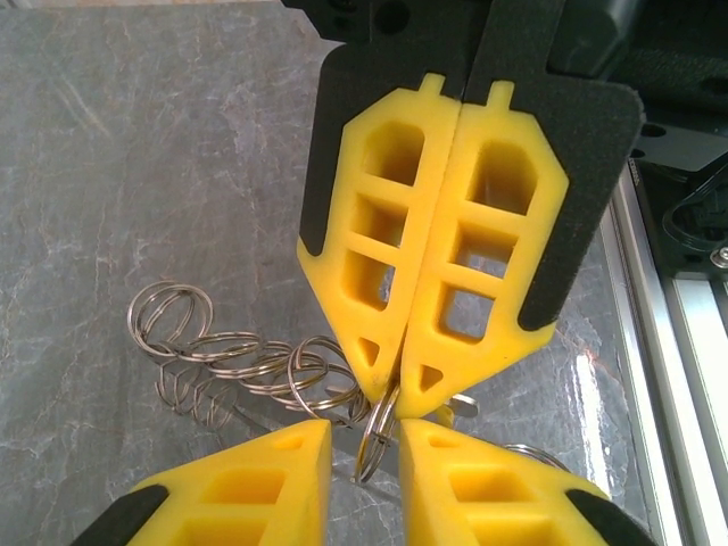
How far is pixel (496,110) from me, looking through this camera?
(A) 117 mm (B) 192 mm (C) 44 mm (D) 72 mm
D
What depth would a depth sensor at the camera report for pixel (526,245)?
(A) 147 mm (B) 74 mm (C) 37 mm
B
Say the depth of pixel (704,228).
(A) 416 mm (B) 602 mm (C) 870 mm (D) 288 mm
D
